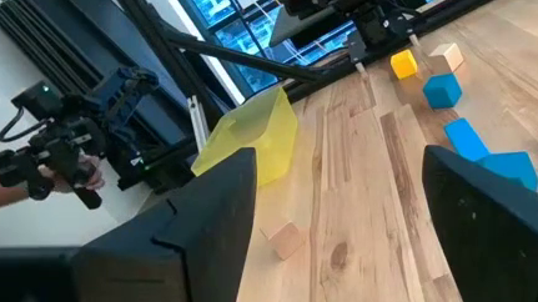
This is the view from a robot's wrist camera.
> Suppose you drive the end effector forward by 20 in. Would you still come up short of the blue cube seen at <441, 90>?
no
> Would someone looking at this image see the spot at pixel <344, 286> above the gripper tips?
no
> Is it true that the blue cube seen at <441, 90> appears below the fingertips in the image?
no
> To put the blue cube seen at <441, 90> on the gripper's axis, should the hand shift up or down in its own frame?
down
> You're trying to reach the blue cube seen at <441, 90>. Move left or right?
right
